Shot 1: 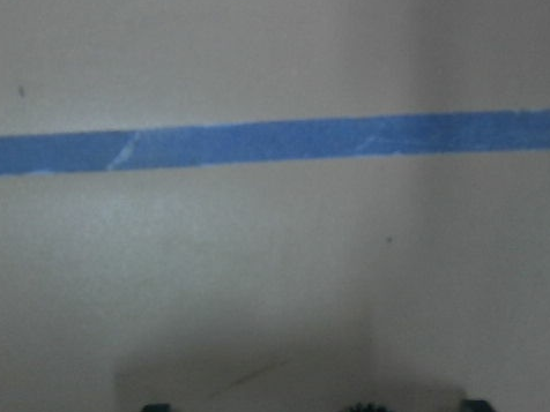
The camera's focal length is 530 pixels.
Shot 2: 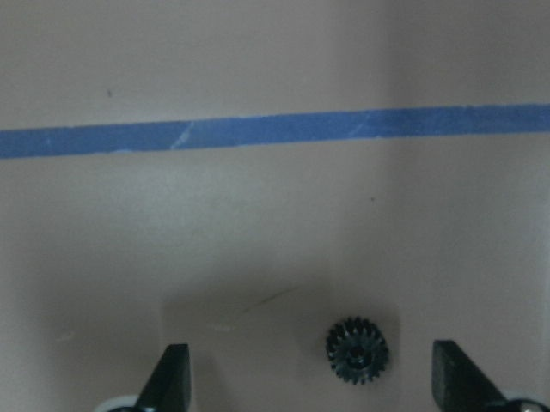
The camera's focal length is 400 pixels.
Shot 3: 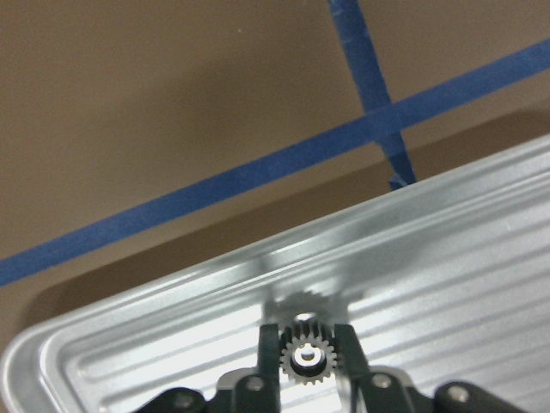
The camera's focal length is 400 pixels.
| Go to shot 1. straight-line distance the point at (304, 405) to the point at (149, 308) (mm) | 51 |
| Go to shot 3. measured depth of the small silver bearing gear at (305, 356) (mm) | 148 |
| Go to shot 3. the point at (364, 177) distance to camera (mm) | 147 |
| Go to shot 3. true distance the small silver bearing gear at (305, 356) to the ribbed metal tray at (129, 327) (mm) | 70 |
